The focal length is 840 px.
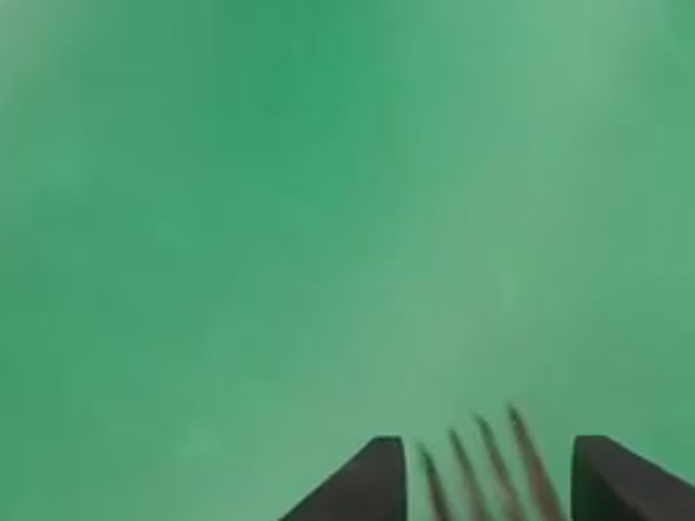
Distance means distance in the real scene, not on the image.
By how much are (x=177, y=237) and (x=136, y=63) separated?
67mm

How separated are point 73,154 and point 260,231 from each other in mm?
57

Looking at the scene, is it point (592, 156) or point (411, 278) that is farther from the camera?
point (592, 156)

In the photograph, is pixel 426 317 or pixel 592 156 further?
pixel 592 156

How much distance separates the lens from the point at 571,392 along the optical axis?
0.18 metres

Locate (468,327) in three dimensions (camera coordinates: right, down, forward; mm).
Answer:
(29, 16, 195)

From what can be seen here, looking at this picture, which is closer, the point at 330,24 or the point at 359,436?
the point at 359,436

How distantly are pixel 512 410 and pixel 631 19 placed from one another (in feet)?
0.49

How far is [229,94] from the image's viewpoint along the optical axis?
0.24m

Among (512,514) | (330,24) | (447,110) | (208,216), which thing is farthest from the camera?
(330,24)

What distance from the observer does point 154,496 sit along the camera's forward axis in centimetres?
17.1

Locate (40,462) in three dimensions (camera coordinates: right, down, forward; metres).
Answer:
(-0.063, 0.042, 0.176)

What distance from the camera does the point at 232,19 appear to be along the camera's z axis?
0.27 m

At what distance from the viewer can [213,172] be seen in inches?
8.92

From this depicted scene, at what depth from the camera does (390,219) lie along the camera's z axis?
8.50 inches

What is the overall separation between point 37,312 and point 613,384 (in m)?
0.13

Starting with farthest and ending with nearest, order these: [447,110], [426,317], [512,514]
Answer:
[447,110] > [426,317] > [512,514]

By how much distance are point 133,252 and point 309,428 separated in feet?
0.21

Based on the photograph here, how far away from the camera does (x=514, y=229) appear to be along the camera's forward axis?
0.701 feet

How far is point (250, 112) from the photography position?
24.0cm

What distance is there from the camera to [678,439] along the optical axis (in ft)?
0.58

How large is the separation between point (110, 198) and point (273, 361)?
0.215 ft

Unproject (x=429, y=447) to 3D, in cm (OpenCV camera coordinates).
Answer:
(1.8, 4.0, 17.7)
